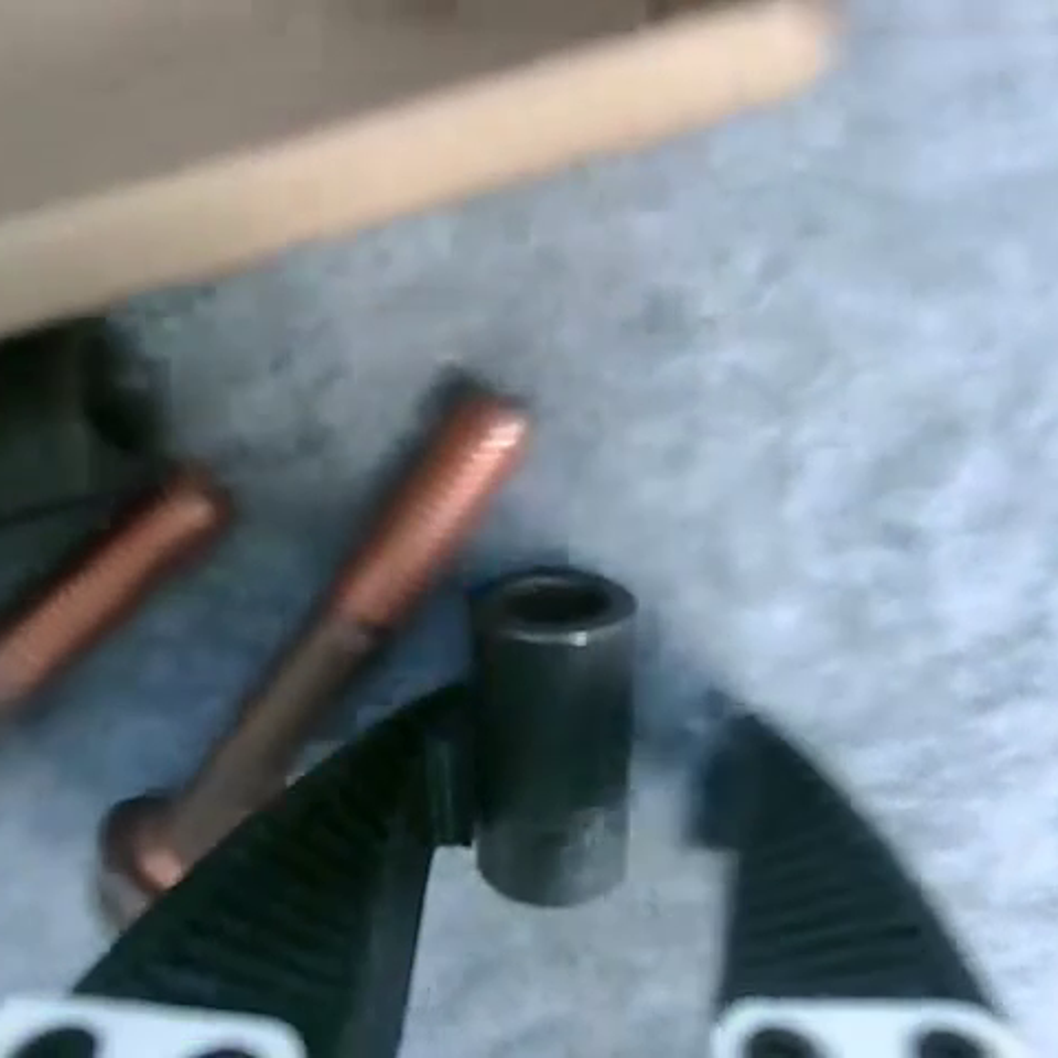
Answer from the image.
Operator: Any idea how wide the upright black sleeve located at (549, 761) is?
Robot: 1.7 centimetres, roughly.
